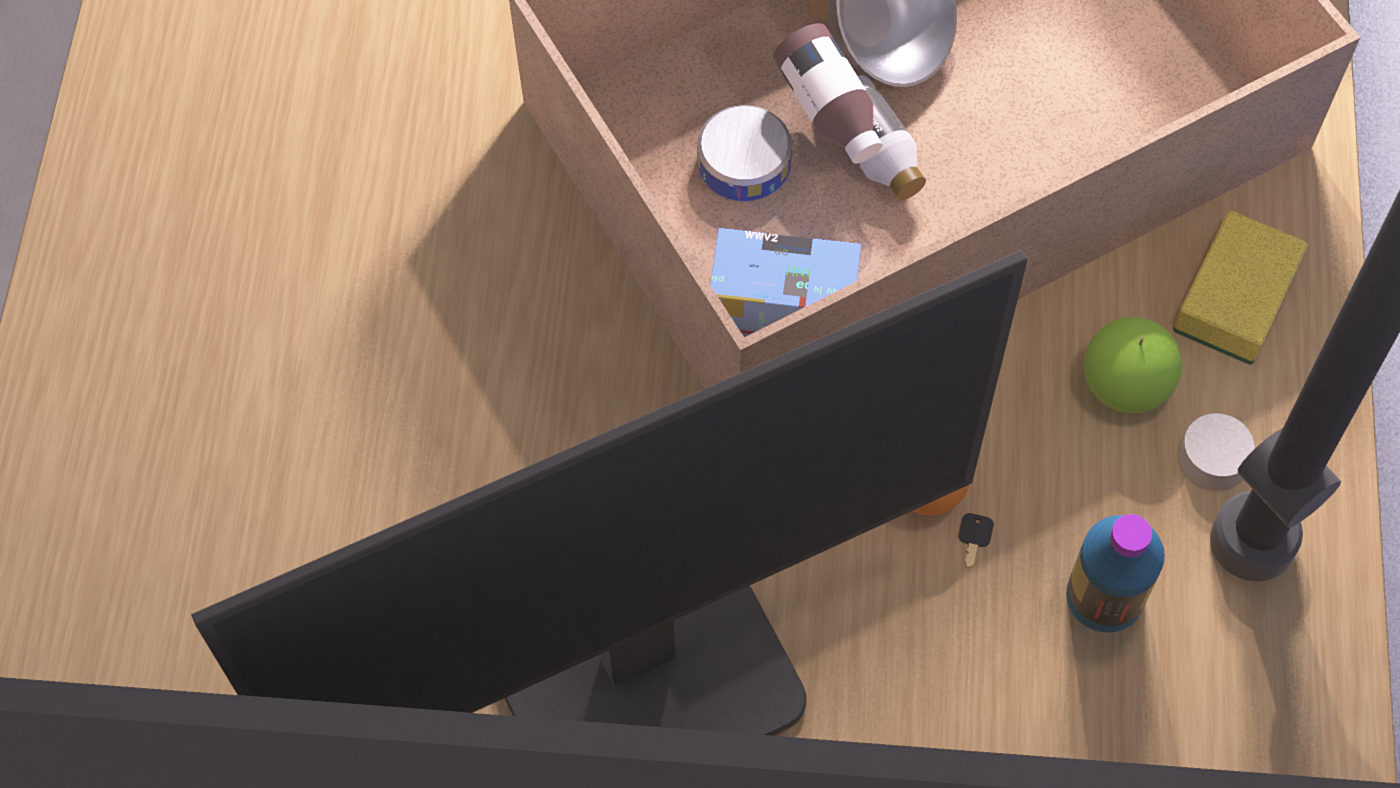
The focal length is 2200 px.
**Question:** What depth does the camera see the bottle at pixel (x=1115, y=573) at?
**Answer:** 170 cm.

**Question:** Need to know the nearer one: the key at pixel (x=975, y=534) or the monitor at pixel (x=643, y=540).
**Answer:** The monitor.

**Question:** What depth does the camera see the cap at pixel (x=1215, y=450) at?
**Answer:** 183 cm.

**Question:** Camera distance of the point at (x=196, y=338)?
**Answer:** 192 cm.

